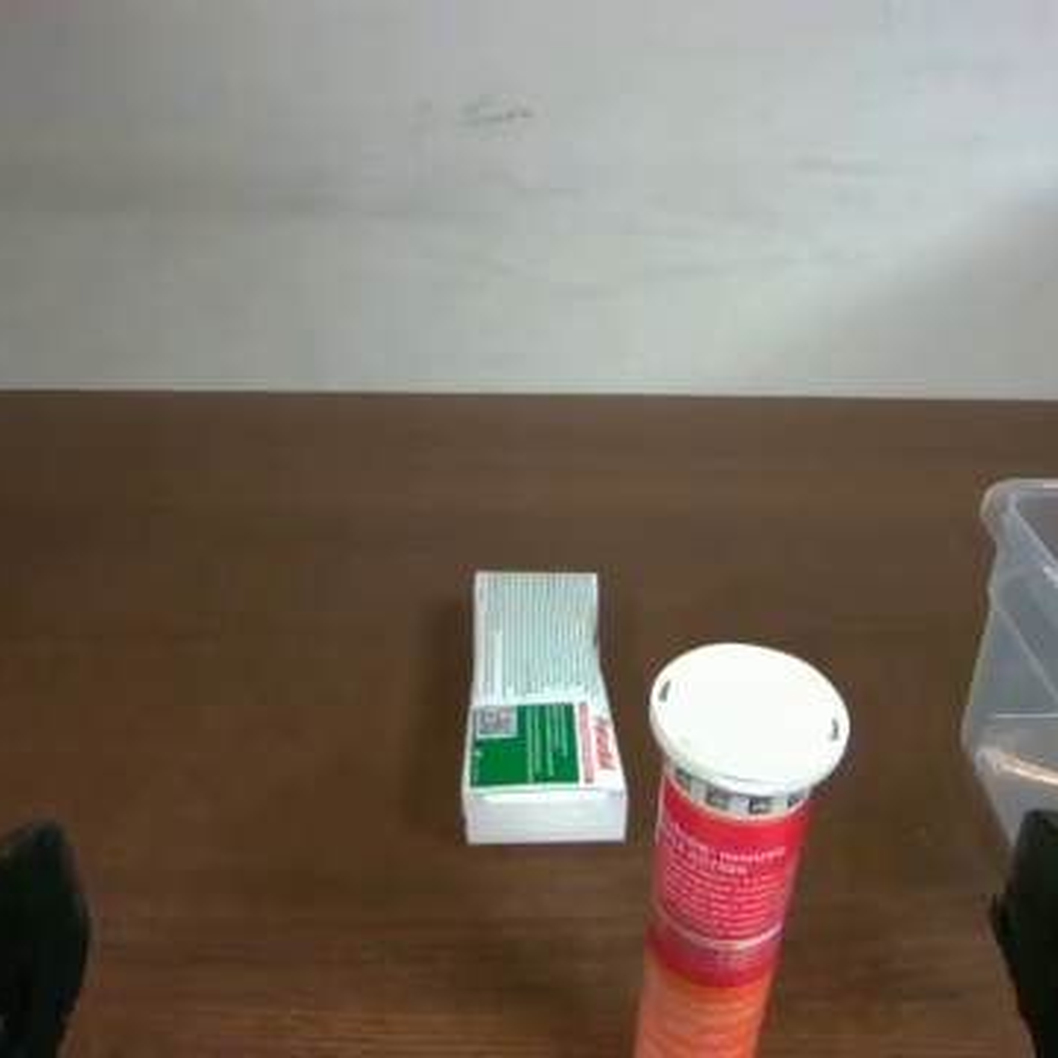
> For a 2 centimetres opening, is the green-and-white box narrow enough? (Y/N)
N
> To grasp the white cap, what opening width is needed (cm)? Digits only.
3.3
